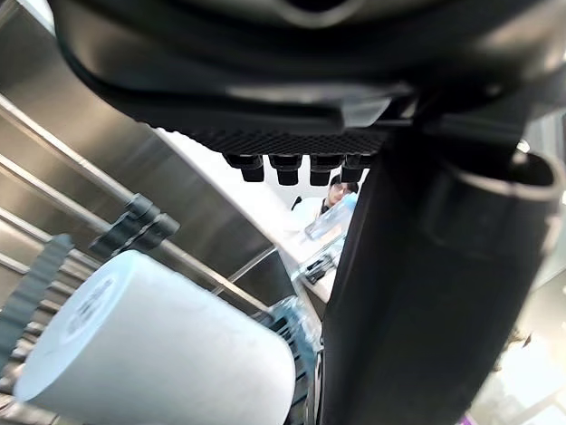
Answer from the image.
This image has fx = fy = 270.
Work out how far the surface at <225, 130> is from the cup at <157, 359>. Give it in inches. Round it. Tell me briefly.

I'd say 5 inches.

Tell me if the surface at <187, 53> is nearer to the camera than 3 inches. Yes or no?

yes

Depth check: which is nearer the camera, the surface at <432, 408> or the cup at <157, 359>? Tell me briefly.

the surface at <432, 408>

